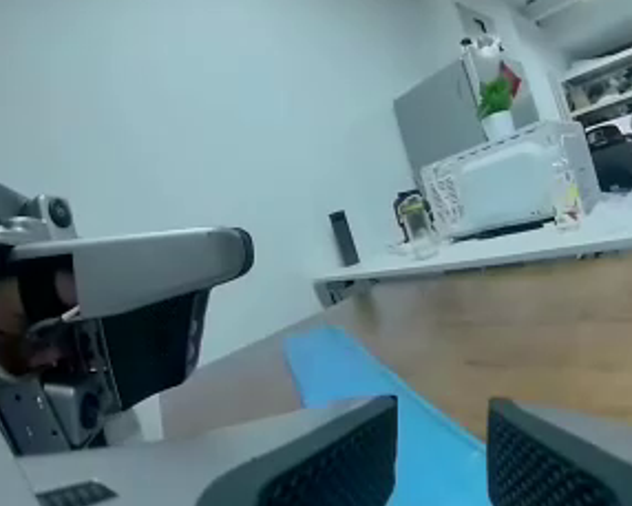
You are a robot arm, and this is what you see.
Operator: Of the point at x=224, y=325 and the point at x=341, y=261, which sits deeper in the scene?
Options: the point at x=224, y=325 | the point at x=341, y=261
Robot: the point at x=341, y=261
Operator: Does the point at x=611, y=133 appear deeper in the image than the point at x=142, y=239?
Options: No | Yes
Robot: Yes
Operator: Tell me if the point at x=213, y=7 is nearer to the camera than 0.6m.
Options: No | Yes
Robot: No
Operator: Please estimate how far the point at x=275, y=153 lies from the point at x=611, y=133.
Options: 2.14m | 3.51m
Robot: 2.14m
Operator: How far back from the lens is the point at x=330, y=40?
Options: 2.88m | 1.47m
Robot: 1.47m
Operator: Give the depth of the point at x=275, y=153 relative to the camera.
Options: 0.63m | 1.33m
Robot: 1.33m
